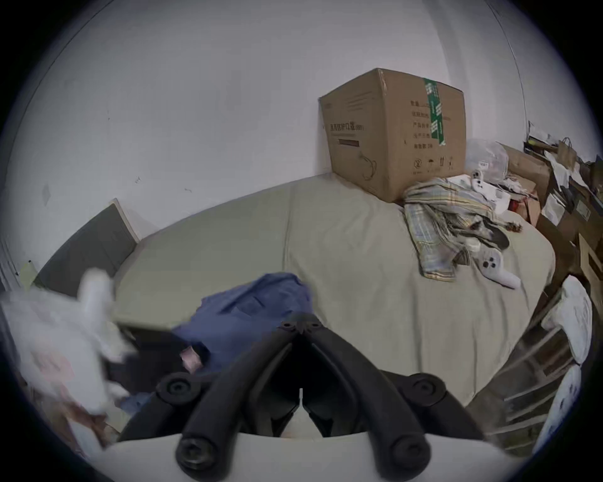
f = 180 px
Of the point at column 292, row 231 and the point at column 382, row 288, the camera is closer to the point at column 382, row 288.
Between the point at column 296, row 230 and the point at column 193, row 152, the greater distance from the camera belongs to the point at column 193, row 152.
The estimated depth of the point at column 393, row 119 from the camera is 0.45 m.
